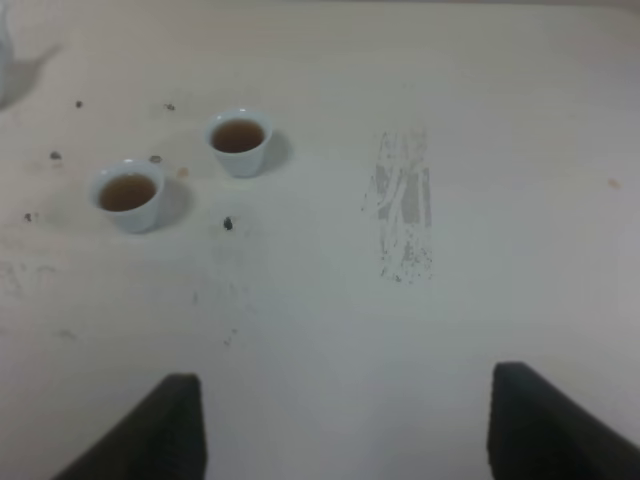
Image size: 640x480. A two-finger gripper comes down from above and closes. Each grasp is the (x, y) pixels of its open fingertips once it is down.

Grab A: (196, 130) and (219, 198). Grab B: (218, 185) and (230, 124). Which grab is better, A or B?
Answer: B

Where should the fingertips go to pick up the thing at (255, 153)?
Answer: [[190, 154], [289, 149]]

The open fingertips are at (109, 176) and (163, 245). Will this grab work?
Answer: Yes

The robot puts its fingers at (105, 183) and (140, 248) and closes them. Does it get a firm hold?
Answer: Yes

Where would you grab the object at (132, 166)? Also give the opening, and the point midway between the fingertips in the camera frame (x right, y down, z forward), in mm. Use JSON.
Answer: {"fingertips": [[81, 225], [183, 194]], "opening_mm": 79, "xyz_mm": [-146, -25, 476]}

